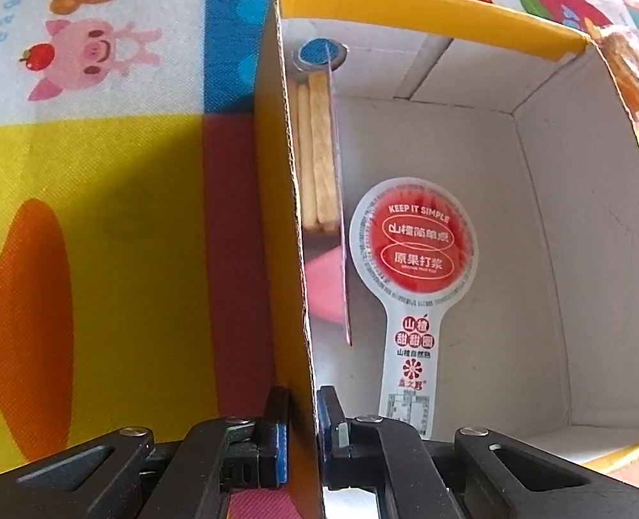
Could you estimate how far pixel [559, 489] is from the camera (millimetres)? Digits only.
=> 66
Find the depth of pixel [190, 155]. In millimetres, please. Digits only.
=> 204
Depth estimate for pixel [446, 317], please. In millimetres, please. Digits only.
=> 201
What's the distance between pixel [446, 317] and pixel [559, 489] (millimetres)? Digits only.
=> 137
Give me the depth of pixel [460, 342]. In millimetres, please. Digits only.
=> 200
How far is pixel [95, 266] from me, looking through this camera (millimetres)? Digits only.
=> 181
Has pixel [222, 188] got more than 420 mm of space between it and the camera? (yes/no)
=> No.
